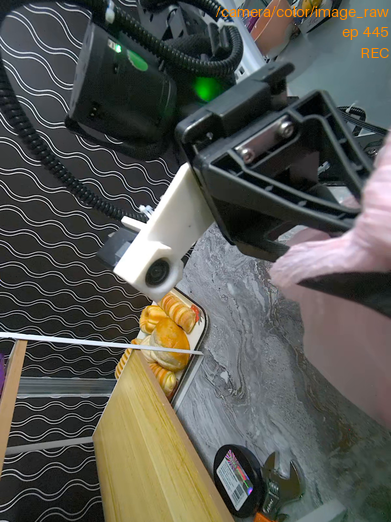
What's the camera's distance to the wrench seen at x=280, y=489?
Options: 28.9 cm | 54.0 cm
28.9 cm
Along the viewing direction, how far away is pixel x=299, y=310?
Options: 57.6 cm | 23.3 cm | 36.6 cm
36.6 cm
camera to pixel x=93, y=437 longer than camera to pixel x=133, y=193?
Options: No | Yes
No
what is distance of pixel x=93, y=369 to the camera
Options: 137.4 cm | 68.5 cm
68.5 cm
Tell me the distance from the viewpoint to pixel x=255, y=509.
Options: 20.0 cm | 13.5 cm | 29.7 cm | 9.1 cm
29.7 cm
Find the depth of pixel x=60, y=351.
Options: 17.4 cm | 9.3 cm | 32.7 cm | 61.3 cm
61.3 cm
